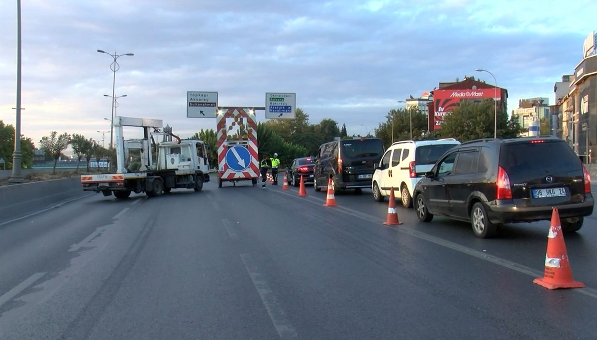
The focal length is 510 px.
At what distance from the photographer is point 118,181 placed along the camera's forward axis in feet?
66.6

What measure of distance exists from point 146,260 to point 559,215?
258 inches

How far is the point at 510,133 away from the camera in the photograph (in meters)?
62.7

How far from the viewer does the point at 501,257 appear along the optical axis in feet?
24.0

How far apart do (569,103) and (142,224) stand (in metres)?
80.7

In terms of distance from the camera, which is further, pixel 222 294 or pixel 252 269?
pixel 252 269

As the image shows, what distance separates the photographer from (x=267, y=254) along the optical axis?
319 inches

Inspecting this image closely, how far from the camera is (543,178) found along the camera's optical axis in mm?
8203

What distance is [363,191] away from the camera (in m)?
21.8

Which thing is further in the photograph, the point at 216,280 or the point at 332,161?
the point at 332,161

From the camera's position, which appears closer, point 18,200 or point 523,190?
point 523,190

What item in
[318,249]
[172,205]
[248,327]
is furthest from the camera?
[172,205]

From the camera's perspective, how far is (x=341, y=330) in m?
4.53

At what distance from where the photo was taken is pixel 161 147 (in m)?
24.7

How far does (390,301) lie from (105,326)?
2.82 meters

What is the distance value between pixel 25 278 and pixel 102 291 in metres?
1.60

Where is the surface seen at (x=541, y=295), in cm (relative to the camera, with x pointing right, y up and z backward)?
(256, -132, -541)

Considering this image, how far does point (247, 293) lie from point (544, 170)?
5339mm

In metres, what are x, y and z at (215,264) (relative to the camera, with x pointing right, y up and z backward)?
(-1.20, -1.37, -7.43)

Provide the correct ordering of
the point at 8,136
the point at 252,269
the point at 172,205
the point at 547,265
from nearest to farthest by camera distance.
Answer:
the point at 547,265
the point at 252,269
the point at 172,205
the point at 8,136

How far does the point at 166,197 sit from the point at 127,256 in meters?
13.9

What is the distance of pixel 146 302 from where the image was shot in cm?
557

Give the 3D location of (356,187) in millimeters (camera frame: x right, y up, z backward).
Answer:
(2133, -654, -18734)
